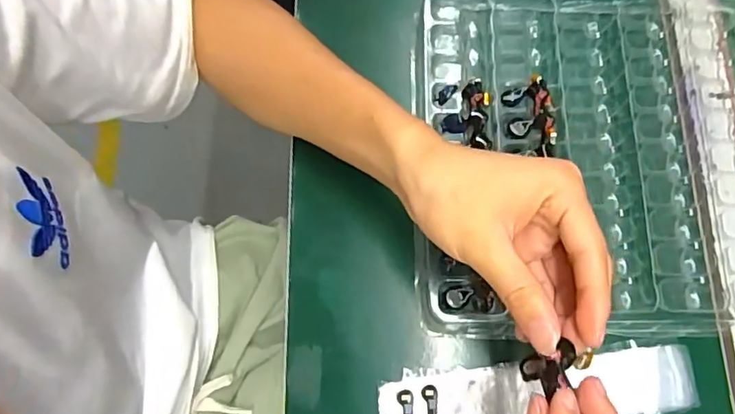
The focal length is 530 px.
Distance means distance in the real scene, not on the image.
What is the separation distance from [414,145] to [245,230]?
0.33m

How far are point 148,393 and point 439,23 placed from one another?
38.2 cm

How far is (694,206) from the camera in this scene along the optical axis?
1.168ft

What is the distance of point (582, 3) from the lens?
1.359 ft

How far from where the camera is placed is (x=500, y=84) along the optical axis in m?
0.38

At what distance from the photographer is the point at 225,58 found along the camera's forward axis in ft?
1.17

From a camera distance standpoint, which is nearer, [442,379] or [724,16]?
[442,379]

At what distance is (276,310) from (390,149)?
0.885ft

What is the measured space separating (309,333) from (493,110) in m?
0.20

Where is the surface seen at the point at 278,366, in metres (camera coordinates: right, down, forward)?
(-0.085, 0.154, 0.514)

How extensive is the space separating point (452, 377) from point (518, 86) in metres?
0.21

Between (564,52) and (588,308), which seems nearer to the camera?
(588,308)

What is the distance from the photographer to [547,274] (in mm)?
289

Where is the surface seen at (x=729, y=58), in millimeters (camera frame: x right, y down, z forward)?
(281, -115, 398)

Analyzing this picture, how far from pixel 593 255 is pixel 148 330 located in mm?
372

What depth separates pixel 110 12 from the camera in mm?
329

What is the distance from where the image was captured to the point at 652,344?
34.2cm

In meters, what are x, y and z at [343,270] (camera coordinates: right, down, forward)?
(-0.017, 0.046, 0.382)

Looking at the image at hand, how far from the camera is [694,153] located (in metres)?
0.37

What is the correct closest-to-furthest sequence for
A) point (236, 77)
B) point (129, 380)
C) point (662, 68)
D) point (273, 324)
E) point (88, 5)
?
point (88, 5), point (236, 77), point (662, 68), point (129, 380), point (273, 324)

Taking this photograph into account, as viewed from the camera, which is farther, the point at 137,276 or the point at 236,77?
the point at 137,276

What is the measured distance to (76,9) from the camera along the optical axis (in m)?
0.31

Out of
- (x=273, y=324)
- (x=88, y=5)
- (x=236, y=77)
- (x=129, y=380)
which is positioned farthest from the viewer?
(x=273, y=324)
